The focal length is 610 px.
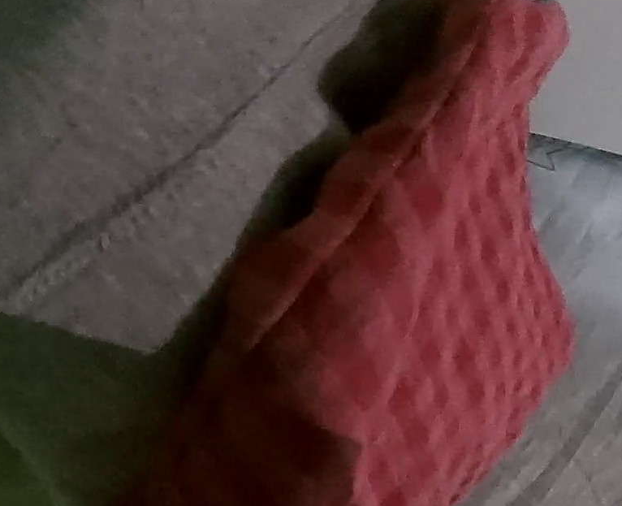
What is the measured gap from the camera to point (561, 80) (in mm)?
309

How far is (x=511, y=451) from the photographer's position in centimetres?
40.0

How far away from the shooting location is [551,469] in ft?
1.27

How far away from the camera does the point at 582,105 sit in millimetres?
324

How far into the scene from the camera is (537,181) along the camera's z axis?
16.00 inches

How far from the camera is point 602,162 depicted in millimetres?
383

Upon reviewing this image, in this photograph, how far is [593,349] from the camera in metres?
0.40

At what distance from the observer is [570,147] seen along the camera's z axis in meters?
0.39

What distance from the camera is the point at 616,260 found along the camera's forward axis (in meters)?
0.39
